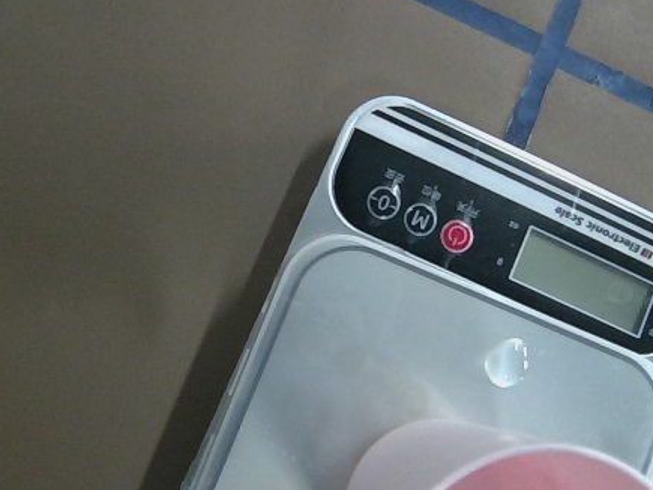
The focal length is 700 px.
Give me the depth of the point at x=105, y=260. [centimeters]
25.4cm.
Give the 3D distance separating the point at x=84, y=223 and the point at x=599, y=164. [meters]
0.201m.
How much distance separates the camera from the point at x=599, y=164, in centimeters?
28.1cm.
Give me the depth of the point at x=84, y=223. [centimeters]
25.3cm.
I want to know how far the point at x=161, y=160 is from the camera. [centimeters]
25.8cm.
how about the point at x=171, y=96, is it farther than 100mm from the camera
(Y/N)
Y.
